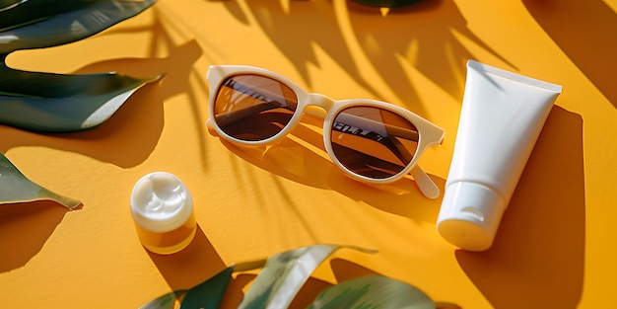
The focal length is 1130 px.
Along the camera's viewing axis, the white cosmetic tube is 26 in out.
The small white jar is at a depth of 25 in.
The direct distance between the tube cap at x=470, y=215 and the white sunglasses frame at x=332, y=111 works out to 5 in.
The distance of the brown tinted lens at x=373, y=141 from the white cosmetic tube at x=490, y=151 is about 3 in.
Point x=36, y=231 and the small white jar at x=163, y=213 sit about 3 in from each other.
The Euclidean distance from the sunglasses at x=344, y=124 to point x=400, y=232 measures 3 in.
